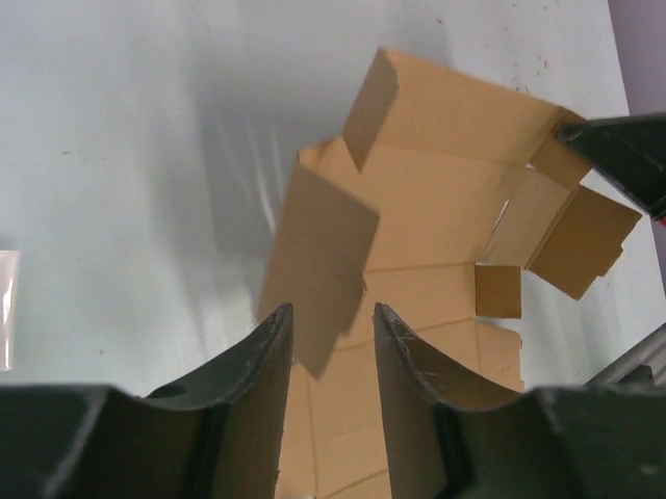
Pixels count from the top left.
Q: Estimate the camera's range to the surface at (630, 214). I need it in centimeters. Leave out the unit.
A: 29.6
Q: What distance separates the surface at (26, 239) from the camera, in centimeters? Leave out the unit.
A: 18.3
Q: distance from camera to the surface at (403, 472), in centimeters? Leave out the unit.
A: 8.8
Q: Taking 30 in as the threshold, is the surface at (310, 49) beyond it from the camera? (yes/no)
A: no
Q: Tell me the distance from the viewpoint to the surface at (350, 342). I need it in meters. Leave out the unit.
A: 0.268
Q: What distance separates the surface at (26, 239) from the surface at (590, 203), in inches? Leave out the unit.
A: 14.2
